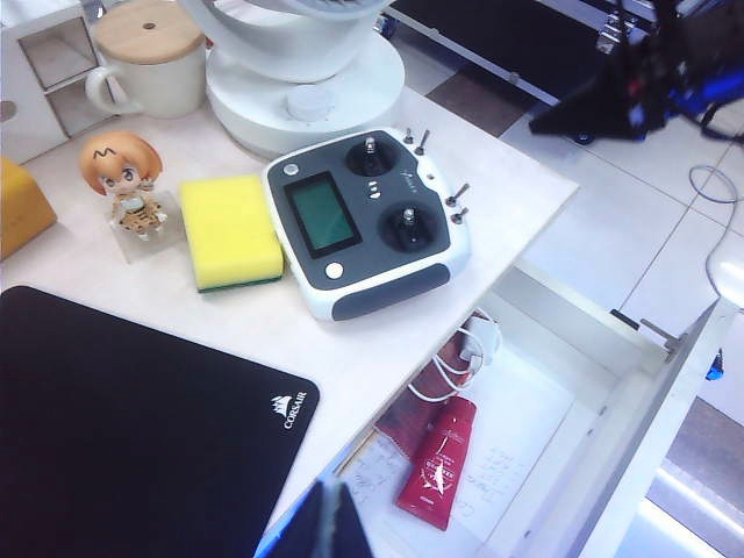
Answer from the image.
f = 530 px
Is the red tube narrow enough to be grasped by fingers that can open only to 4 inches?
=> Yes.
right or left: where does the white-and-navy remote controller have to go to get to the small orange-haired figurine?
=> Left.
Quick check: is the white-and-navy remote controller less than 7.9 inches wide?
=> Yes.
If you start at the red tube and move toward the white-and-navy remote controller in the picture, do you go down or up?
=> Up.
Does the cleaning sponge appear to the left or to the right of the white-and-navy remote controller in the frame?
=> Left.
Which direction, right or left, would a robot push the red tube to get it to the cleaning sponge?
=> Left.
